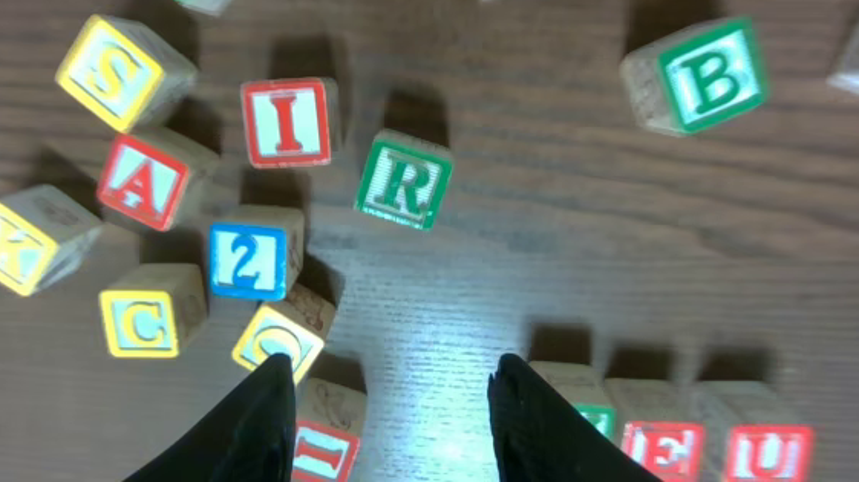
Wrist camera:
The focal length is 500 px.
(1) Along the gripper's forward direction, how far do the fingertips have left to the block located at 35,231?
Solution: 9.8 cm
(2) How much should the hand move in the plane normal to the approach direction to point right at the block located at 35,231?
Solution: 13.7 cm to the left; 2.1 cm down
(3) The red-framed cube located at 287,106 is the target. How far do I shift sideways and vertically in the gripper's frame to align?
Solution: 3.5 cm to the left; 2.7 cm up
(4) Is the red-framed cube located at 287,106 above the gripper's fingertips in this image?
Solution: yes
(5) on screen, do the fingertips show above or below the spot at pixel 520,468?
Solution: above
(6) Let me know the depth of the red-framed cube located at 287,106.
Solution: 17.4 cm
